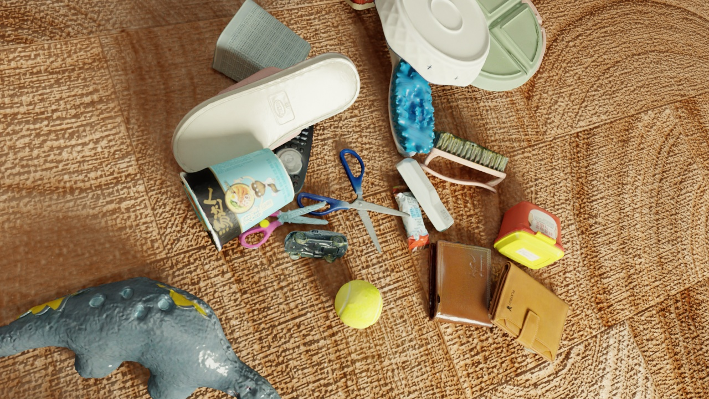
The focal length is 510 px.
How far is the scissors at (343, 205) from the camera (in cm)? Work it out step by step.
Edges: (341, 150), (408, 217)
True size across the view: about 14.0 cm
Size in the image = sqrt((408 - 341)^2 + (217 - 150)^2) = 95 px
Distance = focal length * true size / size in the image = 510 * 14.0 / 95 = 75.2 cm
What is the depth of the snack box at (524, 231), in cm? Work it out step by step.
Edges: (501, 225), (564, 254)
True size across the view: about 11.0 cm
Size in the image = sqrt((564 - 501)^2 + (254 - 225)^2) = 69 px
Distance = focal length * true size / size in the image = 510 * 11.0 / 69 = 81.3 cm
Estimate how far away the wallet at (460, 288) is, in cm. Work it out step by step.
Edges: (461, 243), (461, 324)
True size across the view: about 12.2 cm
Size in the image = 324 - 243 = 81 px
Distance = focal length * true size / size in the image = 510 * 12.2 / 81 = 76.8 cm
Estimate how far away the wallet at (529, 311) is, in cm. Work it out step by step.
Edges: (508, 261), (552, 361)
True size across the view: about 16.8 cm
Size in the image = sqrt((552 - 508)^2 + (361 - 261)^2) = 109 px
Distance = focal length * true size / size in the image = 510 * 16.8 / 109 = 78.6 cm
